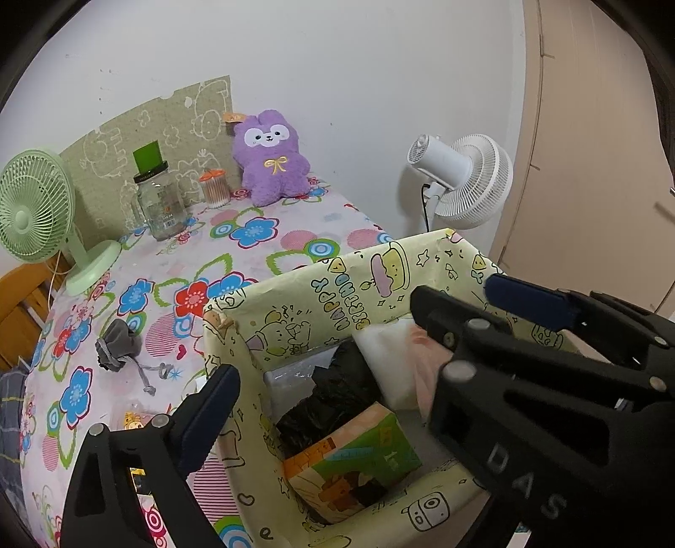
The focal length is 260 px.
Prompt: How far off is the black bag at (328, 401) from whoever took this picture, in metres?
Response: Around 0.158 metres

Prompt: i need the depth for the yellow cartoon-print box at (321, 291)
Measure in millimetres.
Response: Around 171 millimetres

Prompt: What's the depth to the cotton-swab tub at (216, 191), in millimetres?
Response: Around 458 millimetres

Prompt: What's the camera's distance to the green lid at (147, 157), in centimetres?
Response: Around 30.9 centimetres

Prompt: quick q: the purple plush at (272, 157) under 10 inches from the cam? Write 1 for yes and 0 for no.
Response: 0

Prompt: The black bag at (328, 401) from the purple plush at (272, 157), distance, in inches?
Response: Around 17.2 inches

